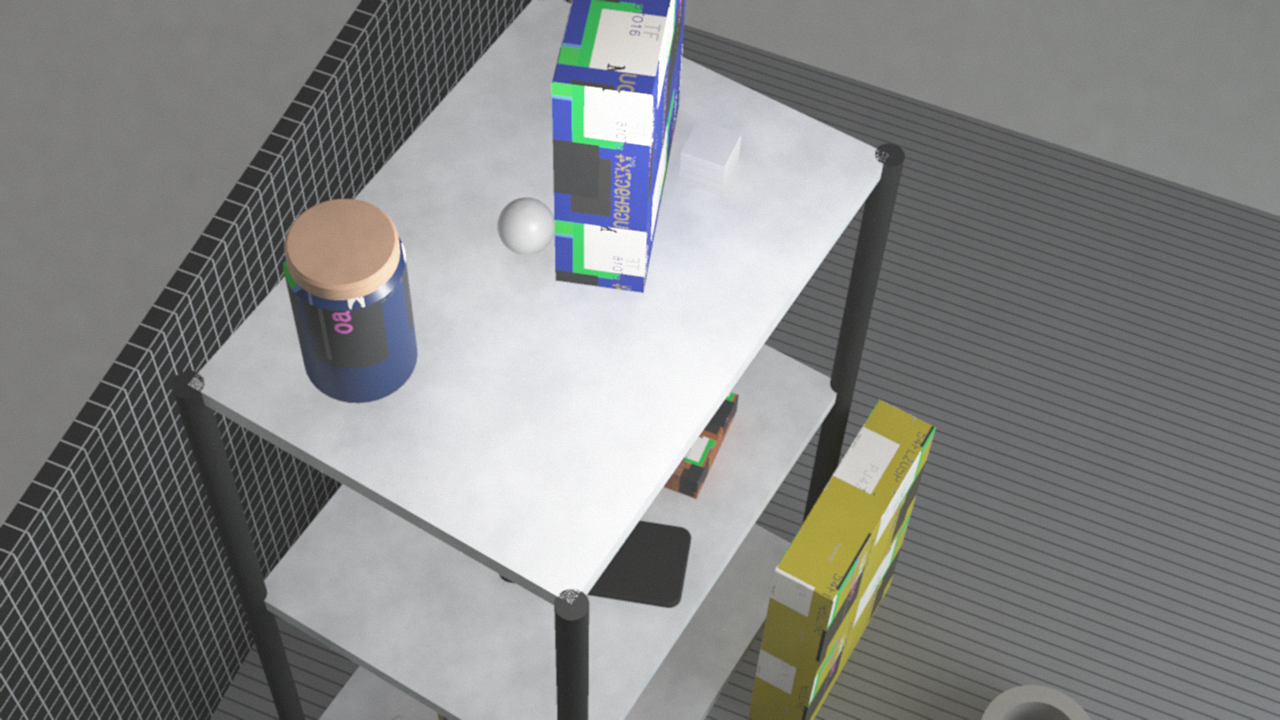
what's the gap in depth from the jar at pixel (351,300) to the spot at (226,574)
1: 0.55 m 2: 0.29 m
1
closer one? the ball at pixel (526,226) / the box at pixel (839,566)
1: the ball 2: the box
1
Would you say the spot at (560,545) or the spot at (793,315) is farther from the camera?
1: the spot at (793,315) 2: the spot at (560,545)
1
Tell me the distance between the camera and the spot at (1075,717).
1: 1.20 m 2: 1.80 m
2
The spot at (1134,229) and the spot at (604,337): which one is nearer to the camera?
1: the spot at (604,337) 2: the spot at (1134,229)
1
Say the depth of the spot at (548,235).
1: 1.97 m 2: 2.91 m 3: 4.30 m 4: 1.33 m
4
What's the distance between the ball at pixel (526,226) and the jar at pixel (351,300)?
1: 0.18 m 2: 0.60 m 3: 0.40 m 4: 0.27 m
1
